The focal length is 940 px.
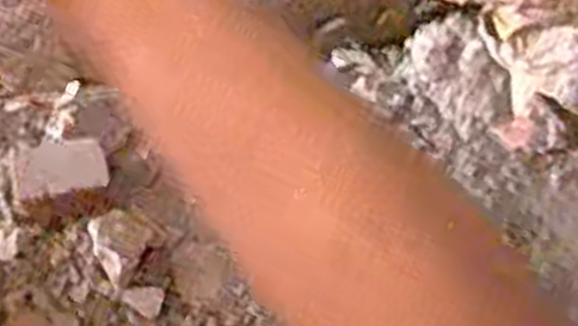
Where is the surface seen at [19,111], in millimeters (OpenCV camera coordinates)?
(-200, -38, 702)

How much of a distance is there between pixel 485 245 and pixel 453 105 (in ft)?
0.34

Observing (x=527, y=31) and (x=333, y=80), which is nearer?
(x=527, y=31)

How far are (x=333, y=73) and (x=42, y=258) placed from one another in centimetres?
25.2

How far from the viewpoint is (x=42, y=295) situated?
66.4cm

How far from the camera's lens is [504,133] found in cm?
69.1

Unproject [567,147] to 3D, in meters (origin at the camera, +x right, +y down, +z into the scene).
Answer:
(0.205, -0.011, 0.688)

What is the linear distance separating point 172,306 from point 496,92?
28.0cm

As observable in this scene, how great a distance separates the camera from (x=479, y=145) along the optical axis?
0.69 m

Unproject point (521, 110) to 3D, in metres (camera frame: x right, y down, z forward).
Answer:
(0.168, -0.038, 0.677)

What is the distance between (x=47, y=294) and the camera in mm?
665

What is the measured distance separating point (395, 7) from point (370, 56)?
6.5cm

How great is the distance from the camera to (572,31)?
2.054 ft

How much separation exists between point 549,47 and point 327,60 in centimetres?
17.1

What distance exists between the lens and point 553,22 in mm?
626

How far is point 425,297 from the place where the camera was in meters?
0.69

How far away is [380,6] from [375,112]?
86 mm

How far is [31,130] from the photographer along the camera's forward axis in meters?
0.70

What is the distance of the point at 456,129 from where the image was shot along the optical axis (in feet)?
2.28
